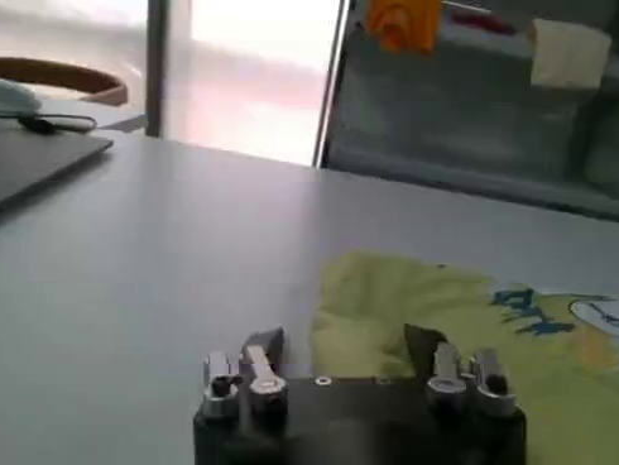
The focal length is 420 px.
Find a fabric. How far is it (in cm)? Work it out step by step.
Pixel: (574, 46)
Edge pixels: (535, 52), (606, 61)
Size in pixels = sqrt((606 - 535)^2 + (61 - 52)^2) = 72 px
True size ≈ 19.5 cm
Depth = focal length * true size / size in pixels = 420 * 19.5 / 72 = 113.8 cm
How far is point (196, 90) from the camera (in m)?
1.695
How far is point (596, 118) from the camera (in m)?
1.439
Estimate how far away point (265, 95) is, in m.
1.681
